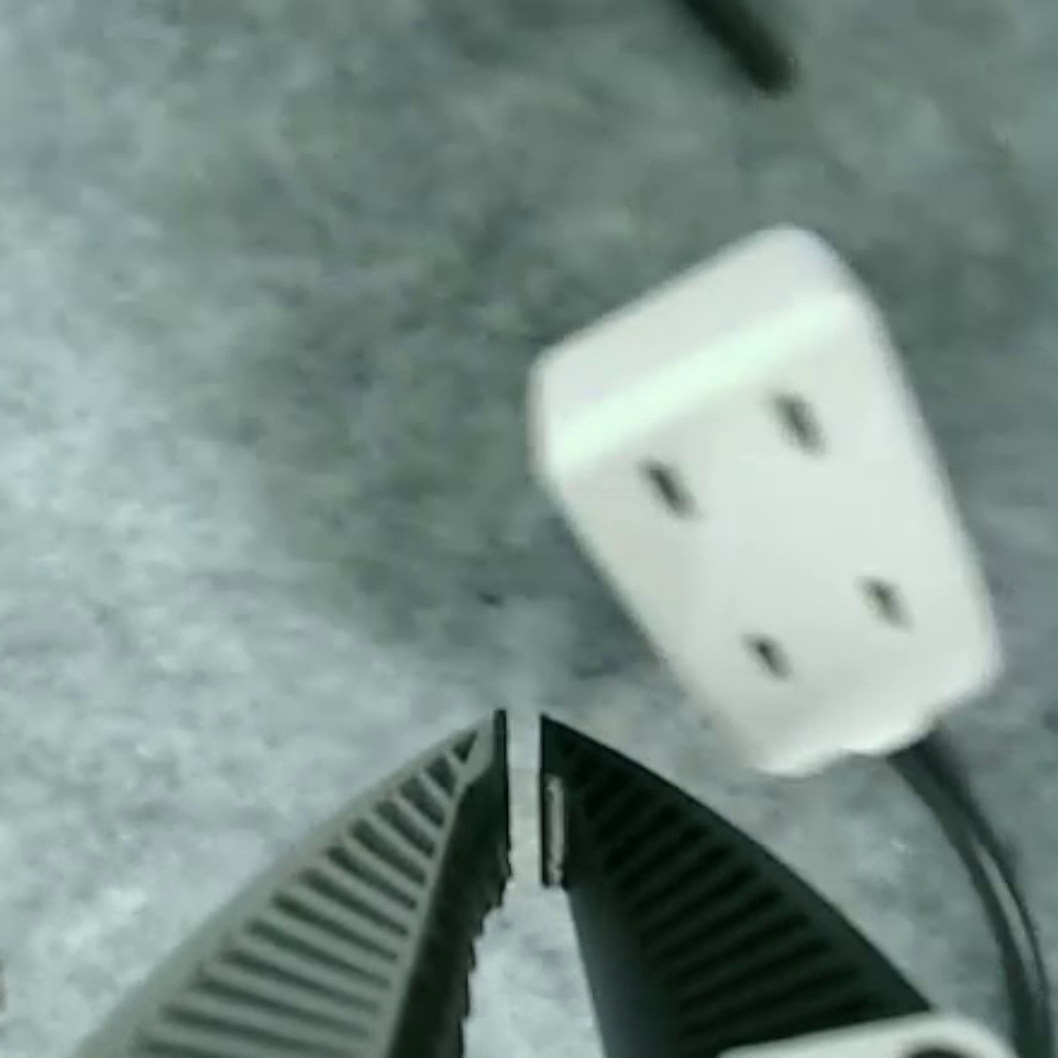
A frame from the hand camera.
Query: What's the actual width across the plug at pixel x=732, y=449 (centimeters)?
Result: 3.2 cm
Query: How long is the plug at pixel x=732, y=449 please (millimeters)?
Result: 53 mm
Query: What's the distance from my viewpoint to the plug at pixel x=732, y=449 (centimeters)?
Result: 9.5 cm
